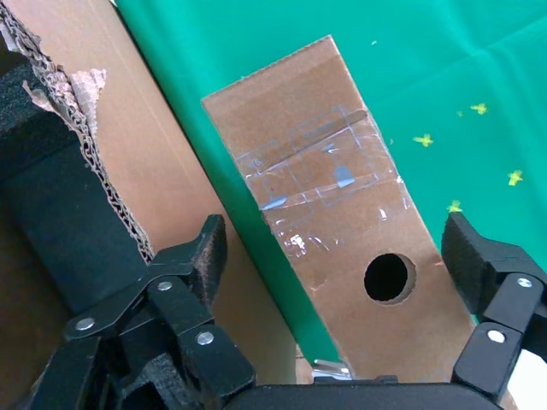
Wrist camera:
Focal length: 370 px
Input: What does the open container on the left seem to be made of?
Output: Corrugated cardboard
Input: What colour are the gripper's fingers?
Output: Black
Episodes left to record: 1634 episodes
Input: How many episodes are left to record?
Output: There are 1634 episodes left to record.
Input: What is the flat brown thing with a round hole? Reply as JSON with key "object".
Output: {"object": "piece of cardboard with clear tape on it"}
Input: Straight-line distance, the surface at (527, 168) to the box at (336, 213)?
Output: About 0.334 meters
